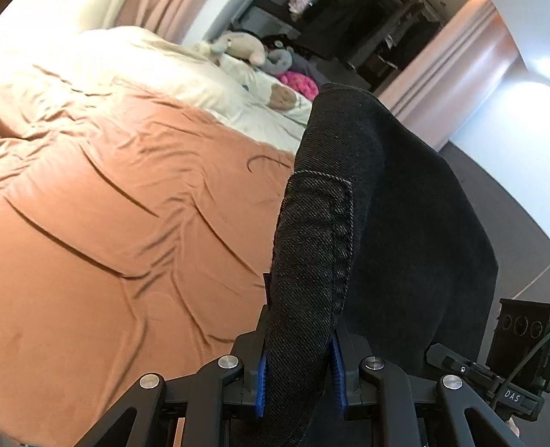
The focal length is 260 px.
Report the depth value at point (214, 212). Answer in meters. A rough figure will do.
0.56 meters
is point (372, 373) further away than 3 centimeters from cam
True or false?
True
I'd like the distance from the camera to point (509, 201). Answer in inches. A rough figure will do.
47 inches
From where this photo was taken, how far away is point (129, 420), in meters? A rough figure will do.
0.05 meters
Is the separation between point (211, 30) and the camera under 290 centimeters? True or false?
True
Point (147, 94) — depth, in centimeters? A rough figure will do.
75 centimeters
